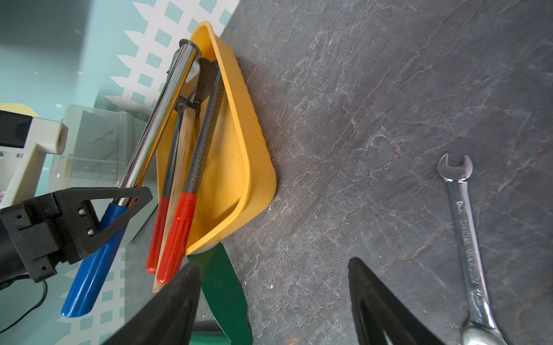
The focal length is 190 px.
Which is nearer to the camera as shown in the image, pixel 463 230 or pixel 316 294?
pixel 463 230

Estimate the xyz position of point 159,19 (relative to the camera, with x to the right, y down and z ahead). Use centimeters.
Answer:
(-25.2, -30.7, 43.3)

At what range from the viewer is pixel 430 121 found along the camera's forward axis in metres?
0.17

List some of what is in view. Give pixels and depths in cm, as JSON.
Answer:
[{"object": "wrench", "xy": [461, 214], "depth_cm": 14.6}, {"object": "flat green blade", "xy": [221, 284], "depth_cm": 27.7}, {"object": "blue grip", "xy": [90, 269], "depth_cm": 20.9}]

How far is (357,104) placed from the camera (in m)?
0.21

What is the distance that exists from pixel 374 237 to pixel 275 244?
126mm

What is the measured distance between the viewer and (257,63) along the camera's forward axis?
34.5cm

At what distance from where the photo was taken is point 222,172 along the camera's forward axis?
35.8cm

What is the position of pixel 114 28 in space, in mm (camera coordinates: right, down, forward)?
(-338, -279, 416)

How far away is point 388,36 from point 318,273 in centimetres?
25.0

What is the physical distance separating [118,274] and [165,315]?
0.91 m

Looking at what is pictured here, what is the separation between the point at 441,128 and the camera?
0.16 metres

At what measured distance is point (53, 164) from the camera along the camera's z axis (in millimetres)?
368

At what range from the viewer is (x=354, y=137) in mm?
212

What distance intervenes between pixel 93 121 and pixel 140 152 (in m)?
0.33

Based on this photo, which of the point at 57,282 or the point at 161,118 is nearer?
the point at 161,118

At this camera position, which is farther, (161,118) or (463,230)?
(161,118)

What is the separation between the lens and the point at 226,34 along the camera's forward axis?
17.13 inches
